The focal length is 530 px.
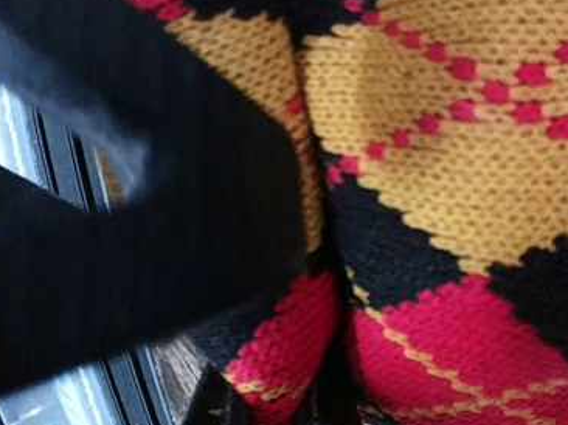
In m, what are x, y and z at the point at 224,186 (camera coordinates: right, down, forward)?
(-0.005, -0.002, 0.042)

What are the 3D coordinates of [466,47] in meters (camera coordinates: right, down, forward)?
(0.018, -0.016, 0.049)

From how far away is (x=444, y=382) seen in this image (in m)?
0.063

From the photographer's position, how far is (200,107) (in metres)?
0.042

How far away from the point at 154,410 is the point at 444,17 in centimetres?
16.7

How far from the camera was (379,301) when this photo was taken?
65 mm

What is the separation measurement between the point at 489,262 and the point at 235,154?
30 millimetres

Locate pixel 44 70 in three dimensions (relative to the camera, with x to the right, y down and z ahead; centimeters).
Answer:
(-1.7, -1.0, 3.3)

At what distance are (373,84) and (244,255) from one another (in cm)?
2.6

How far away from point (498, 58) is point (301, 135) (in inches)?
0.98

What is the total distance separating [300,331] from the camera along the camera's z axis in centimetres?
6.9

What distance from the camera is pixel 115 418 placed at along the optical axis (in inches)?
8.31

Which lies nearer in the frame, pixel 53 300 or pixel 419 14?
pixel 53 300

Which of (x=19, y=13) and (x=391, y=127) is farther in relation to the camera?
(x=391, y=127)

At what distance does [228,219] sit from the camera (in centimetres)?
4.2

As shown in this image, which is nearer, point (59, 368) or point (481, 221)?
point (59, 368)

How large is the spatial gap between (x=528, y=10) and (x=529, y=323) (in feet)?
0.109

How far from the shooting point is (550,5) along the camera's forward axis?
1.70 inches

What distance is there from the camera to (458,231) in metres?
0.055

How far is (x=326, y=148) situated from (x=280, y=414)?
0.037 metres

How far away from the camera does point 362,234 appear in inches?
2.52
